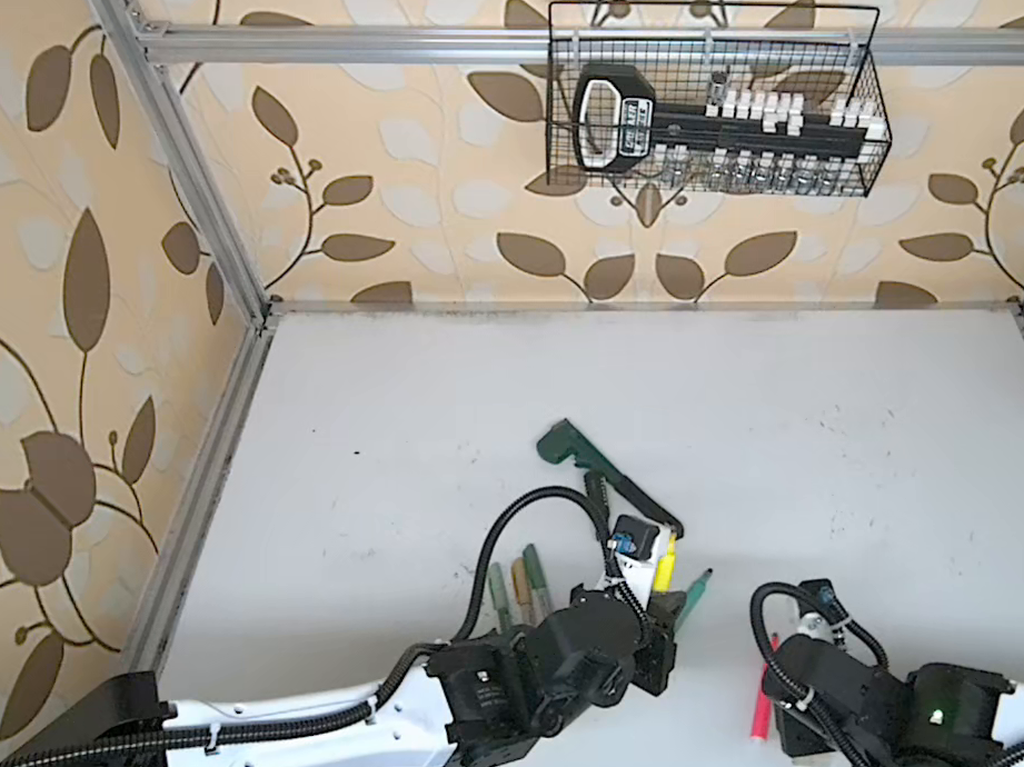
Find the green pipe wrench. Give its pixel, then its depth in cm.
(564, 442), 105.5 cm
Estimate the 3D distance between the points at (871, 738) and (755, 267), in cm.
75.1
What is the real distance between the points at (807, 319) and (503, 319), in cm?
45.4
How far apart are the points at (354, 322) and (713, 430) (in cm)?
55.6
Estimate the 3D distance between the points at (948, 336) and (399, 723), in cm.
97.9
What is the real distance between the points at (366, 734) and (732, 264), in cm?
86.7
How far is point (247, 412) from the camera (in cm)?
112.5
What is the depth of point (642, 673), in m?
0.692
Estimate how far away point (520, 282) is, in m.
1.228
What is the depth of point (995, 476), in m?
1.042
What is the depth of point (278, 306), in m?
1.271
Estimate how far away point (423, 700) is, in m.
0.553
